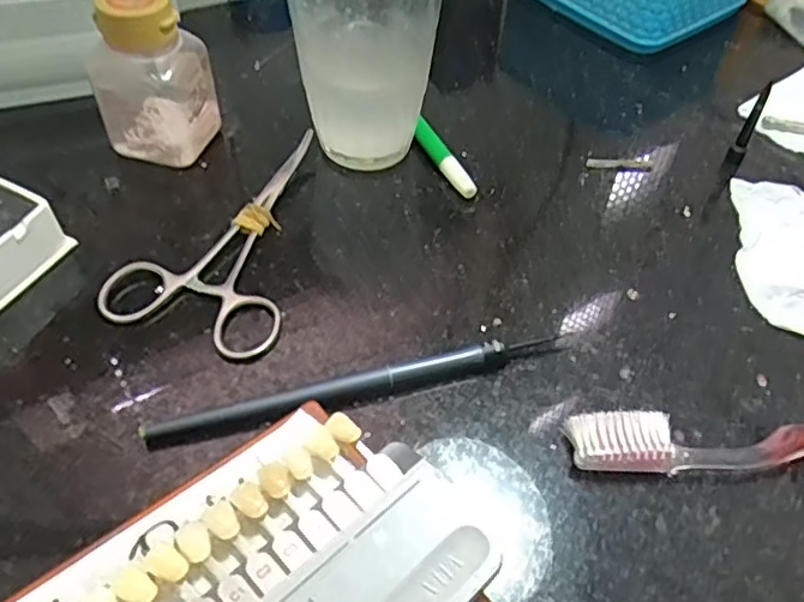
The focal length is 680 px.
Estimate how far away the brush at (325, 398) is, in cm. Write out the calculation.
Edges: (142, 439), (563, 338)
Actual span across the view ≈ 15.7 cm
Apparent span = √((563 − 142)² + (439 − 338)²) = 433 px
Distance = focal length × actual span / apparent span = 680 × 15.7 / 433 = 24.7 cm
